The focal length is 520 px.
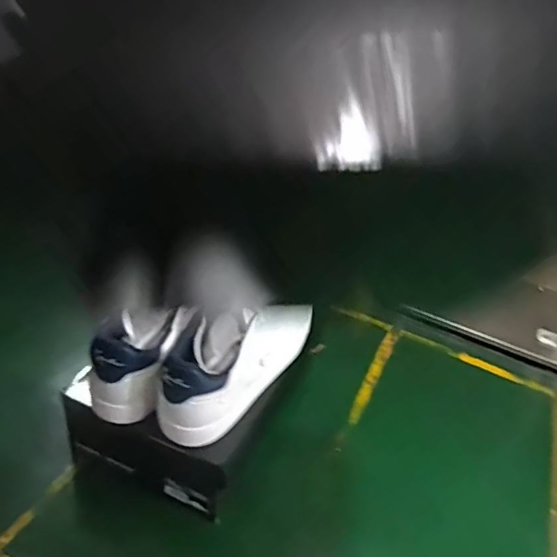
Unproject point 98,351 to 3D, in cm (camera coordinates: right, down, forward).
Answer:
(-18.8, 7.7, 54.4)

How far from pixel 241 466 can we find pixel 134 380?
21.6cm

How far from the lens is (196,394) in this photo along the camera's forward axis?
1.790ft

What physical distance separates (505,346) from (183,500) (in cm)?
64.3

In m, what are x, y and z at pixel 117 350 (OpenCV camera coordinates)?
(-0.169, 0.077, 0.546)

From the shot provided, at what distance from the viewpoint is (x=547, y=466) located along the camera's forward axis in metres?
0.757

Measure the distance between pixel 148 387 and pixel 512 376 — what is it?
25.43 inches

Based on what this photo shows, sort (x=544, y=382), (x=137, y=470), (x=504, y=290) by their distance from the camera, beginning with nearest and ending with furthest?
(x=137, y=470)
(x=544, y=382)
(x=504, y=290)

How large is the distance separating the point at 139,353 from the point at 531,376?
70.1 cm

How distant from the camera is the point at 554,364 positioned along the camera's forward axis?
943mm

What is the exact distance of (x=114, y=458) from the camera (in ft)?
2.177

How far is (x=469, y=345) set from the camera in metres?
0.962

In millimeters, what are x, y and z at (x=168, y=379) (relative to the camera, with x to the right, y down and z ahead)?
(-114, 105, 537)

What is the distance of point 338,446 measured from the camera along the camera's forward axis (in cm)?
74.7

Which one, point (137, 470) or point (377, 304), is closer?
point (137, 470)

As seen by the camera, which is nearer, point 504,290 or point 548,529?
point 548,529

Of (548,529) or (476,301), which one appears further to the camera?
(476,301)

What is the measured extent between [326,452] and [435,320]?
37.1 cm

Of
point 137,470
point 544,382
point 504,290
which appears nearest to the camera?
point 137,470

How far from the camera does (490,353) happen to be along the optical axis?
956 millimetres

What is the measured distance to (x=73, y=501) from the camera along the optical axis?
24.94 inches

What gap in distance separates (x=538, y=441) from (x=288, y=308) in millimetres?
456

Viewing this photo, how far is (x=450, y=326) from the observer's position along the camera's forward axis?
0.977 metres
